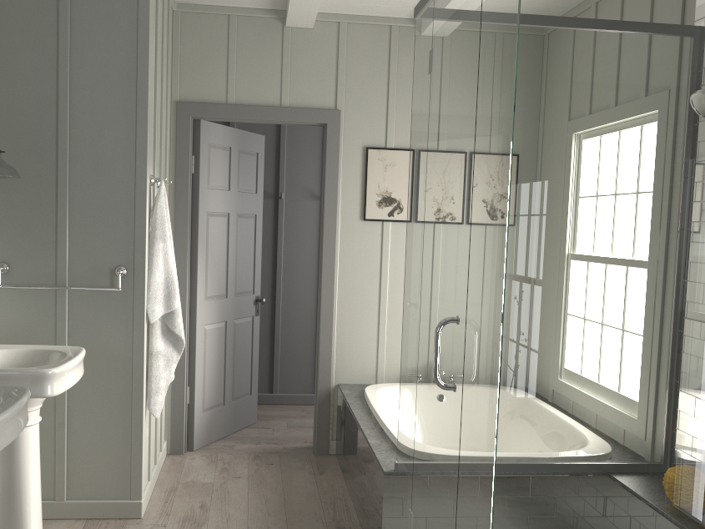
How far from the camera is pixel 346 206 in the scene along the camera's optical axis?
4674mm

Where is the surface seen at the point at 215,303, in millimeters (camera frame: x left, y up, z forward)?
(900, -255, 4816)

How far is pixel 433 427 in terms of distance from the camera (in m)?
2.49

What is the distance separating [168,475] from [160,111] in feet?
6.78

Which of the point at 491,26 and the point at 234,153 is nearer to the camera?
the point at 491,26

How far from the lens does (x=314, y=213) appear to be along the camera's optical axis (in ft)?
19.5

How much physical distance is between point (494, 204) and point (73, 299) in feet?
7.65

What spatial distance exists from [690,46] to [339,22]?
3.04 meters

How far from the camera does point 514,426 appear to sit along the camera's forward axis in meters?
1.86

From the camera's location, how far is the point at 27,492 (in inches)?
116

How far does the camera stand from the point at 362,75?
4637 millimetres

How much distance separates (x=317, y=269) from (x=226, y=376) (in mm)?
1360

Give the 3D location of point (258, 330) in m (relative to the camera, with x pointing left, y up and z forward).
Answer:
(0.69, -0.49, 5.36)

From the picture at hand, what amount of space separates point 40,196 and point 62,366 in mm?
1016

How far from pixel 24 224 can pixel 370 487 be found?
2.04 meters

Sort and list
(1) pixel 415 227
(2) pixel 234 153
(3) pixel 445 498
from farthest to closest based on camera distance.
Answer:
(2) pixel 234 153 > (1) pixel 415 227 > (3) pixel 445 498

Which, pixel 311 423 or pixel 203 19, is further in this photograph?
pixel 311 423

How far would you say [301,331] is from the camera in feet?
19.7

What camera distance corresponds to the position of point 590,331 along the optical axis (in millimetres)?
1877

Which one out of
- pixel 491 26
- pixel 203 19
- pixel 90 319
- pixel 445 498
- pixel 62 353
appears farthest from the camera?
pixel 203 19

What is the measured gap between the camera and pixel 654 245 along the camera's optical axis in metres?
1.89

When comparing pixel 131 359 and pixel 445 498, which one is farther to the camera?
pixel 131 359

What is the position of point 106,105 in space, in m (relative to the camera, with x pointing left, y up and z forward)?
(1.16, 0.75, 3.46)
